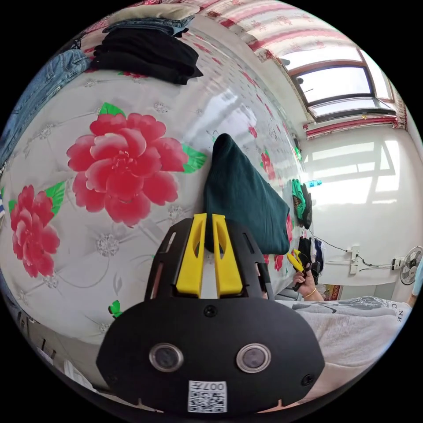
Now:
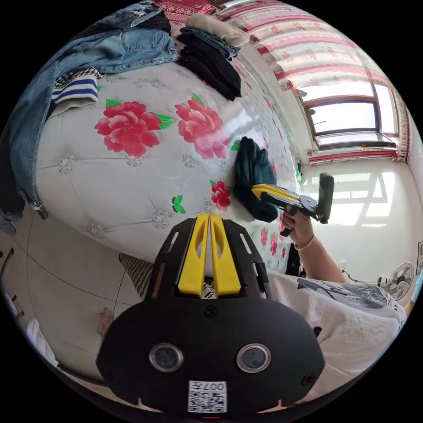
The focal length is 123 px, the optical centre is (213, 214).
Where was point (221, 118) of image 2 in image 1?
[162, 121]
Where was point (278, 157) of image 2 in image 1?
[272, 141]
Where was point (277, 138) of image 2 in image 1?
[266, 116]
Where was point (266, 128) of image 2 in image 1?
[250, 108]
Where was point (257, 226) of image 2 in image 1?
hidden
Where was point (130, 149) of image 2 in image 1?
[43, 268]
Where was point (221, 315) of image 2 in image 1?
on the gripper
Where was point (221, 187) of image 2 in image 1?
hidden
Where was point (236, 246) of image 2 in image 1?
on the gripper
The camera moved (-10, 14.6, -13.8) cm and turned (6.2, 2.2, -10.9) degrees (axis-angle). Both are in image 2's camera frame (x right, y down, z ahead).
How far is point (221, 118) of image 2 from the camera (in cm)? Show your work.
Same point in image 1: (162, 121)
Lens distortion: too large to triangulate
Depth ≈ 34.6 cm
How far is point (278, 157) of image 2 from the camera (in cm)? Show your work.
Same point in image 1: (272, 141)
Lens distortion: too large to triangulate
Depth ≈ 81.9 cm
